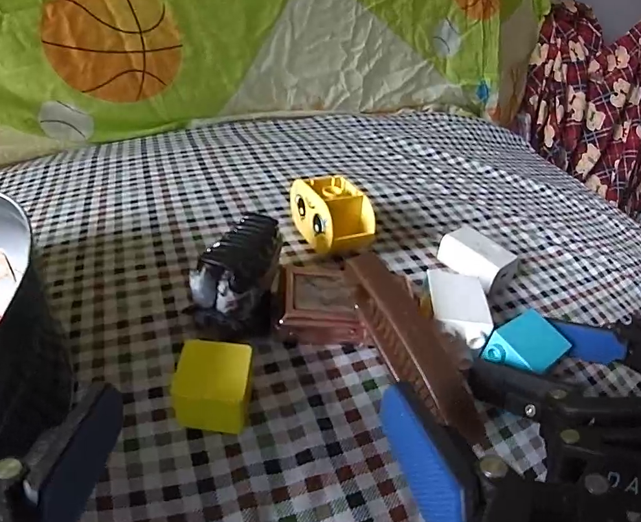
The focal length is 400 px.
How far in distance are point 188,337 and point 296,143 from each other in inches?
11.78

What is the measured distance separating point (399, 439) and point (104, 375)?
13.8 cm

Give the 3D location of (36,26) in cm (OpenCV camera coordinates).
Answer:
(-27.4, -25.0, 27.4)

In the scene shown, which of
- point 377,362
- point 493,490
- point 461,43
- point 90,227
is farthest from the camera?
point 461,43

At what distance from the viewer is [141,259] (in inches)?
9.35

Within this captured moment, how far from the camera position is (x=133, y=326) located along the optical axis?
19.0 centimetres

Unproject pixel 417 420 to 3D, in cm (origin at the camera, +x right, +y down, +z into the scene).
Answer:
(2.6, 4.0, 9.5)

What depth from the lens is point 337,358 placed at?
7.52 inches

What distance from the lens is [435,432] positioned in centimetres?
8.8

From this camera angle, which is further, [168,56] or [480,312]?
[168,56]

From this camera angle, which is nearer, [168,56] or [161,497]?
[161,497]

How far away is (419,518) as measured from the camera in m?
0.127

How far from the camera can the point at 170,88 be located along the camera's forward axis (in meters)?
0.403

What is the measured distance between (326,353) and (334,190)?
0.112m

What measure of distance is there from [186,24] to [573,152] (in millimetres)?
771

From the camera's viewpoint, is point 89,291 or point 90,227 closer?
point 89,291

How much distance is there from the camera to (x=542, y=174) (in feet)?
1.593

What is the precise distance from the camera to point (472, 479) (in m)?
0.070

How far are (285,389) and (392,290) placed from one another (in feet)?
0.214

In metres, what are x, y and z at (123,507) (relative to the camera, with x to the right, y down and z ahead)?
(-0.070, 0.092, 0.113)

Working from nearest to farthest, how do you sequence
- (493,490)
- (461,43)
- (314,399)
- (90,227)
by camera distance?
(493,490), (314,399), (90,227), (461,43)

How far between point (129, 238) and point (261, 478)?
0.195 meters

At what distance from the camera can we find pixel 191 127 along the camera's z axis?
0.456m
